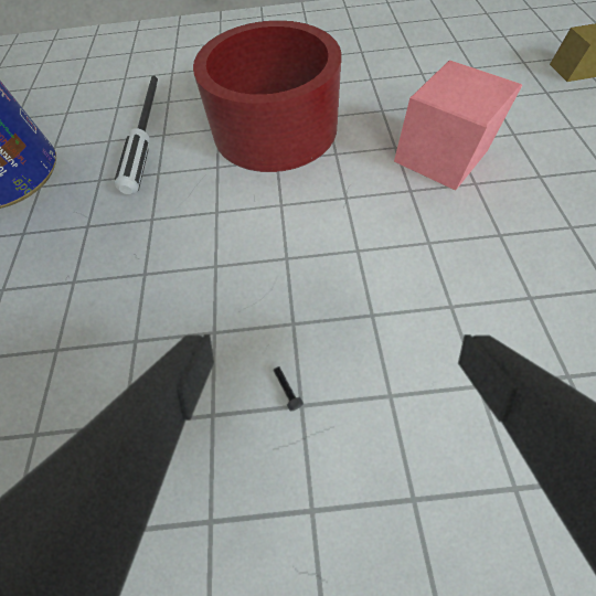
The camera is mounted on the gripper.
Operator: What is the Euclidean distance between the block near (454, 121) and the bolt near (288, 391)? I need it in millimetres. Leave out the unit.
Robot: 167
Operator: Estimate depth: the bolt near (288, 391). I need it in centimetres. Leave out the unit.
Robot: 15.4
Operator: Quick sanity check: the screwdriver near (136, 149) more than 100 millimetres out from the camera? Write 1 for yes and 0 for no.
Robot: 1
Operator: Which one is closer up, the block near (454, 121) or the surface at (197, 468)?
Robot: surface at (197, 468)
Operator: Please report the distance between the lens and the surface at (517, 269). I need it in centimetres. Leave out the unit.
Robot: 18.4
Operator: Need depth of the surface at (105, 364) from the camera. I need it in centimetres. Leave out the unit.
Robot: 16.9
